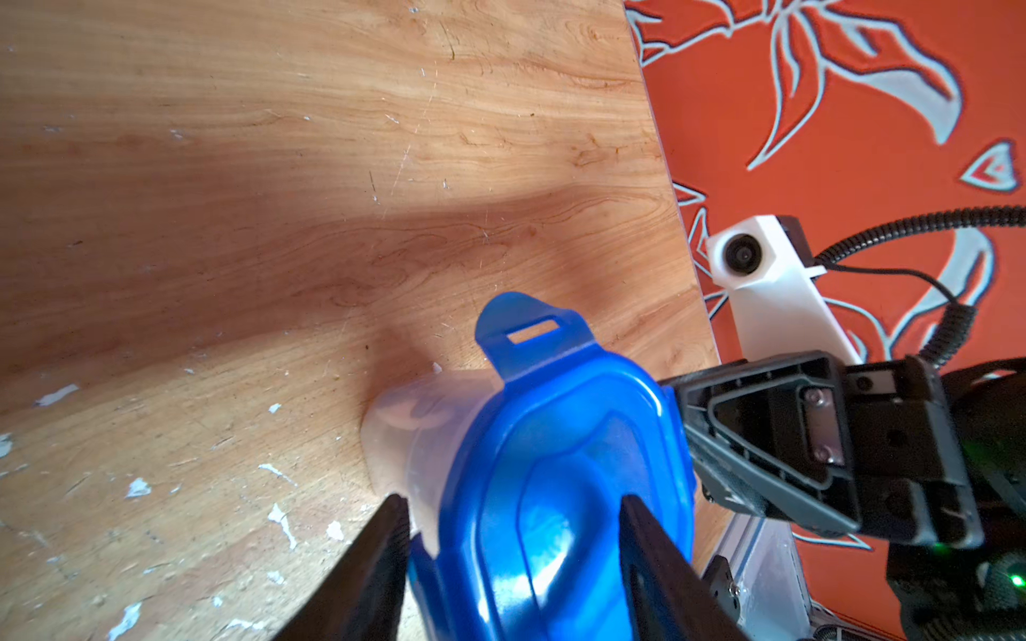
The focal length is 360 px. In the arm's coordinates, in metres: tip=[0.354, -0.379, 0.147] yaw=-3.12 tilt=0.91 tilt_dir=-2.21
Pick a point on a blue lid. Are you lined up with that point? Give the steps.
Blue lid: at (575, 439)
Where the gripper would land, going straight down: (518, 513)
Gap right in the picture ≈ 0.009 m
Gap up in the picture ≈ 0.018 m
Picture right, in the arm's axes = (cos(yaw), sin(yaw)) = (cos(-3.12), sin(-3.12)) = (-1.000, -0.022)
Picture up, in the arm's axes = (-sin(yaw), cos(yaw)) = (0.022, -1.000)
Move = gap right × picture right + gap up × picture up = 0.009 × (-1.000, -0.022) + 0.018 × (0.022, -1.000) = (-0.009, -0.018) m
New position = tip + move = (0.354, -0.379) + (-0.009, -0.018) = (0.345, -0.397) m
Distance to move = √((-0.009)² + (-0.018)²) = 0.02012 m
Lined up (within 0.02 m)? 0.02012 ≥ 0.02, so no
